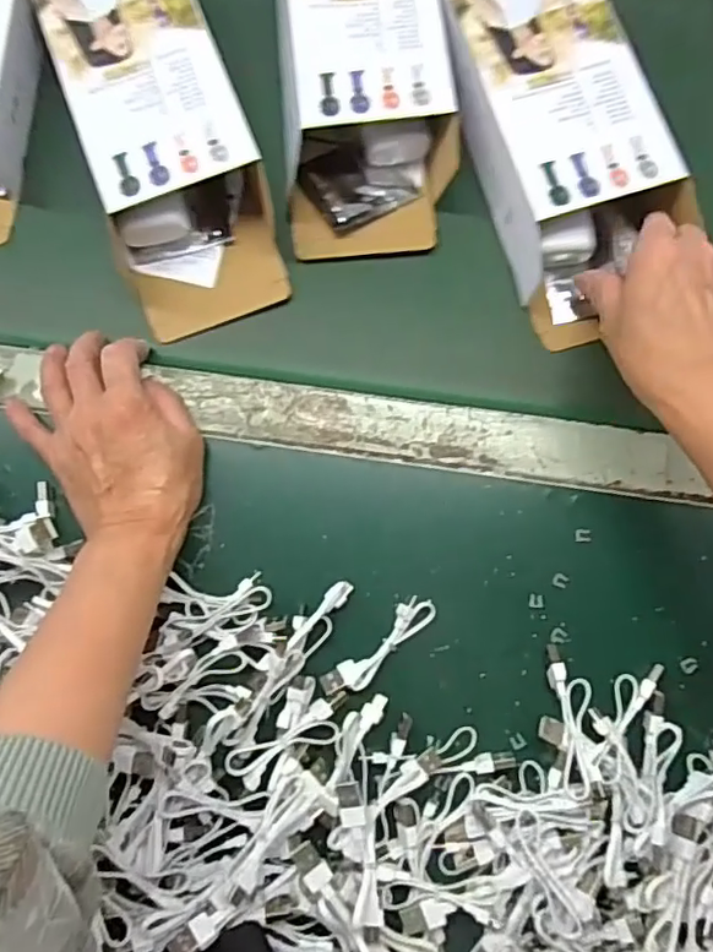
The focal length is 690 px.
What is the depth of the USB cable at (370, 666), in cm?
40.0
